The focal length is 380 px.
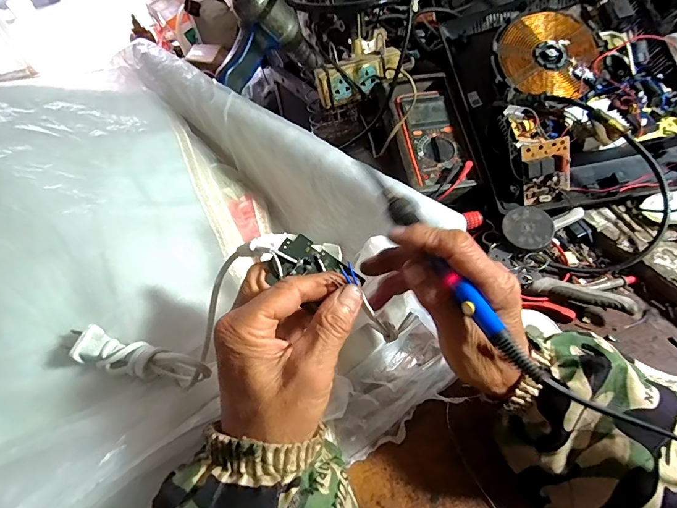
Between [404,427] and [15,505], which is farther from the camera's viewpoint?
[404,427]

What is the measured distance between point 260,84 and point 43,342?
5.355 ft

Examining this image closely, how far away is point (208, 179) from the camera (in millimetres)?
476

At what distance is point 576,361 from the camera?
0.856ft

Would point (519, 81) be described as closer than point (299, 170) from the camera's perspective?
No

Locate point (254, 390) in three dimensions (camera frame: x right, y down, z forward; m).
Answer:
(-0.045, 0.075, 0.213)

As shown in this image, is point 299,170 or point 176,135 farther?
point 176,135

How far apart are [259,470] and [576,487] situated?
231 mm

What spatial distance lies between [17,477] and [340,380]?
0.698ft

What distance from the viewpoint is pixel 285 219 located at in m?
0.468

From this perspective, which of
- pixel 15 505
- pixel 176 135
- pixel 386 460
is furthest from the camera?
pixel 176 135

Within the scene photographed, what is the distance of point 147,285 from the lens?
1.123 feet

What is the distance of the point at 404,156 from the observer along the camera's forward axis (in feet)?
1.709

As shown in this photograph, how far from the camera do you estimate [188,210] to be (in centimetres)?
42.6

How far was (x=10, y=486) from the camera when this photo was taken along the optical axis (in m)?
0.237

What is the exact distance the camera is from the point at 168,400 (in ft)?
0.929

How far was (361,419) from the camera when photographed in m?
0.346

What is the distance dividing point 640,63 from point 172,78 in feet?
2.116

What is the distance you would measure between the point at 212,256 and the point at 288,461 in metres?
0.236

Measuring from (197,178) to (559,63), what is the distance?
0.514 m

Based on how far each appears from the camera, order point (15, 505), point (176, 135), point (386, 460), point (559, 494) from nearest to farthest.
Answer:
point (15, 505) < point (559, 494) < point (386, 460) < point (176, 135)

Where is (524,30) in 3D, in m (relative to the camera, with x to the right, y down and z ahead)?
(0.266, -0.319, 0.536)

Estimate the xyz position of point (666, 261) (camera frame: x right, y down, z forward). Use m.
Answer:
(0.369, 0.009, 0.413)
